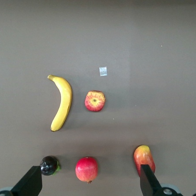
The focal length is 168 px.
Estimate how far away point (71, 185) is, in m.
0.61
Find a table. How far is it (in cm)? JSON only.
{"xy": [112, 173], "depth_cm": 61.0}
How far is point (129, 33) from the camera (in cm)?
56.3
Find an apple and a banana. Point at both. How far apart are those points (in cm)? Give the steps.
Apple: at (94, 101), depth: about 52.8 cm
Banana: at (62, 103), depth: about 55.2 cm
Gap across the image: about 11.0 cm
Depth gap = 55.2 - 52.8 = 2.4 cm
Distance = sqrt(gap across the image^2 + depth gap^2) = sqrt(11.0^2 + 2.4^2) = 11.3 cm
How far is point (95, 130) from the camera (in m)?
0.60
